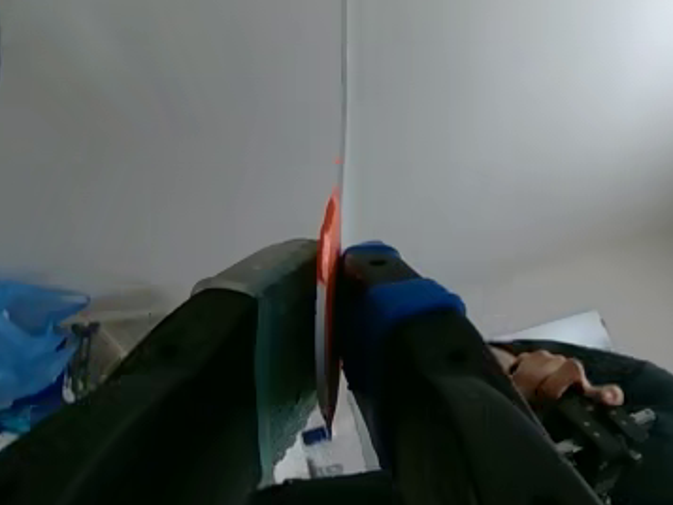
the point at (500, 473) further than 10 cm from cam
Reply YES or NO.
NO
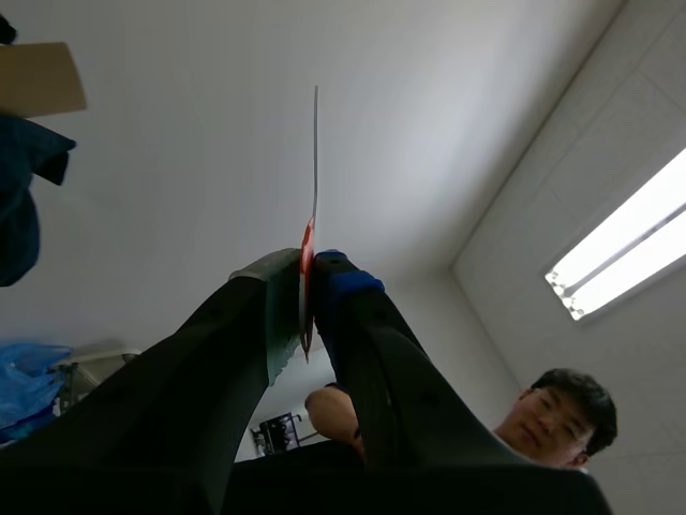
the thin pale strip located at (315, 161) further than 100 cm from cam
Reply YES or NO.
YES
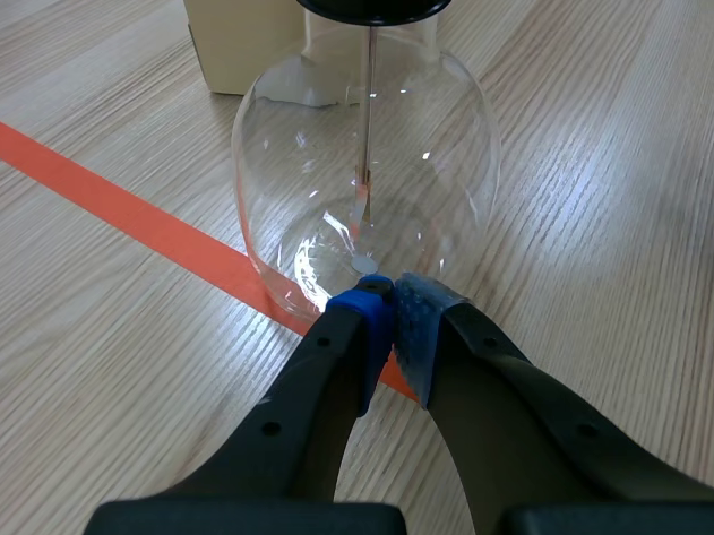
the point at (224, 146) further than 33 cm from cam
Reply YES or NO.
NO
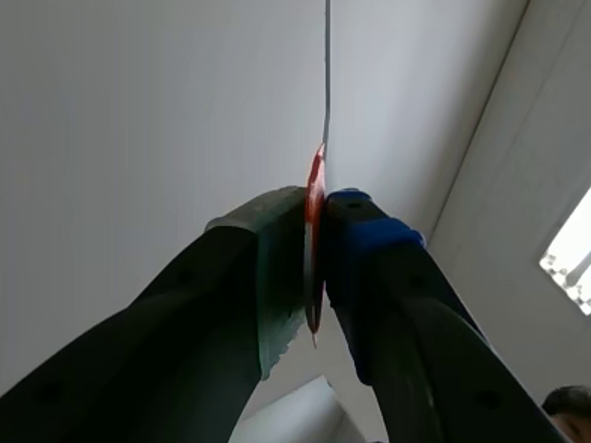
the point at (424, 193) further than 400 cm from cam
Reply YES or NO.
NO
